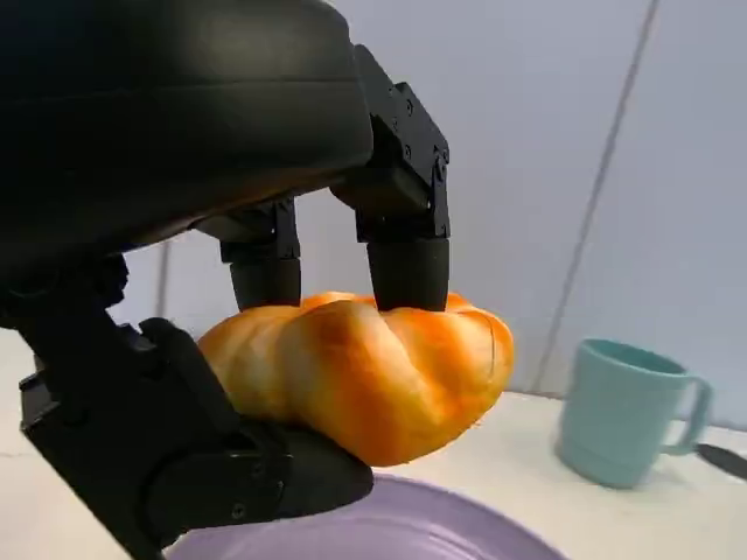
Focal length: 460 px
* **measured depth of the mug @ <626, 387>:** 28.9 cm.
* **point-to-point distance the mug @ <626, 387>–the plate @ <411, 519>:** 16.0 cm.
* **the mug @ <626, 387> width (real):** 9.4 cm.
